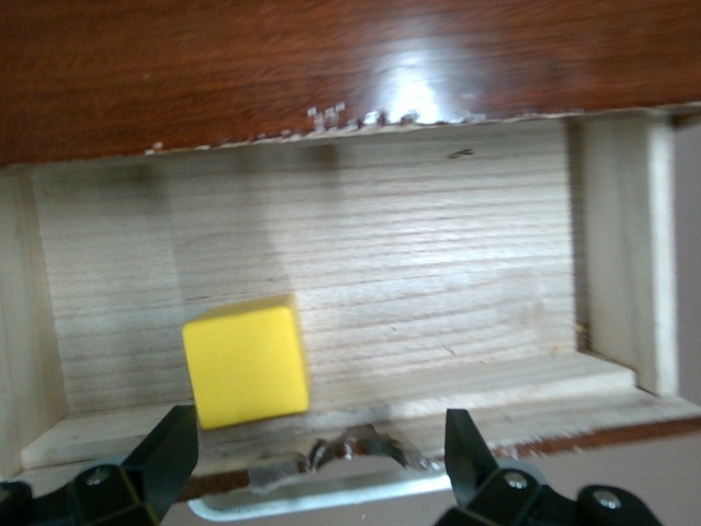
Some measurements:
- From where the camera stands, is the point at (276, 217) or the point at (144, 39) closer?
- The point at (144, 39)
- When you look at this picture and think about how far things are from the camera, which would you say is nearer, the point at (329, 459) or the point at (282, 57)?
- The point at (282, 57)
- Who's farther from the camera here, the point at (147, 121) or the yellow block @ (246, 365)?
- The yellow block @ (246, 365)
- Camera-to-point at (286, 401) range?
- Roughly 0.192 m
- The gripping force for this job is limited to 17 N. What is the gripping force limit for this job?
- 17 N
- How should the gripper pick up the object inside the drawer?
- Open the jaws wider than the object, lower them around two opposite sides, and lift it clear of the drawer walls.
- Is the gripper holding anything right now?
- No, its jaws are apart with nothing held between them.
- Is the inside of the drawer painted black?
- No, the inside of the drawer is pale, light-coloured wood.
